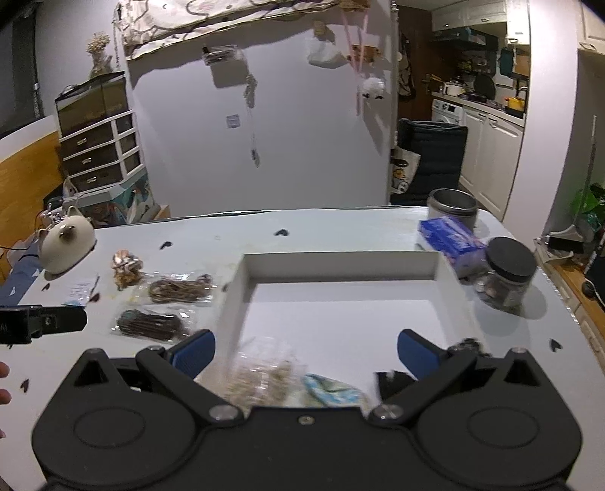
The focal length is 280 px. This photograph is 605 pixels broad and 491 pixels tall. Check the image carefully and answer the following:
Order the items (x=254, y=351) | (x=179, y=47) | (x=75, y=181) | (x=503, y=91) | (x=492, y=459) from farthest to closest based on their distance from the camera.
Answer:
(x=503, y=91) > (x=75, y=181) > (x=179, y=47) > (x=254, y=351) > (x=492, y=459)

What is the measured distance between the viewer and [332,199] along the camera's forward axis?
1.294 meters

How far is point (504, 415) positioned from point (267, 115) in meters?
1.219

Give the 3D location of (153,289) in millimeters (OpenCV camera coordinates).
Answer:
(-270, 46, 438)

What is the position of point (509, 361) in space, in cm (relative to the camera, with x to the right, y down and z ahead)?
(6.5, 3.2, 6.9)

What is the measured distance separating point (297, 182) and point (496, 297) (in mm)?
1024

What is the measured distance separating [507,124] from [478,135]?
0.434 m

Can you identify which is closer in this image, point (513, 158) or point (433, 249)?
point (433, 249)

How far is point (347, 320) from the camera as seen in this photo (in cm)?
38.5

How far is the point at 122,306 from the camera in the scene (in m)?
0.423

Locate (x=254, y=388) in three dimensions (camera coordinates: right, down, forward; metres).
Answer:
(-0.061, 0.141, 0.288)

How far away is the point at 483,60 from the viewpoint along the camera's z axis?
192.2cm

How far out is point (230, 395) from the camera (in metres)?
0.287

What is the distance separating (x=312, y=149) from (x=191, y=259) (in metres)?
0.829

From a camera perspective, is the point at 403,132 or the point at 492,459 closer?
the point at 492,459

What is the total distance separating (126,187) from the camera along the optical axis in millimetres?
1006

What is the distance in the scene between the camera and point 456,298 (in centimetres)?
36.0

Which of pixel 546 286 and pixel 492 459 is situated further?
pixel 546 286

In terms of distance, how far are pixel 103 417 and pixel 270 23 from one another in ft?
4.033

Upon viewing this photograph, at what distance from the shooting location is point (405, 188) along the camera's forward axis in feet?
4.246

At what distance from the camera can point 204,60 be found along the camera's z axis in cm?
85.2

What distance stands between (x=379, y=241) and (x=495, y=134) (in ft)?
6.413

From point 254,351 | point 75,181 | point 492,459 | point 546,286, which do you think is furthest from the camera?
point 75,181
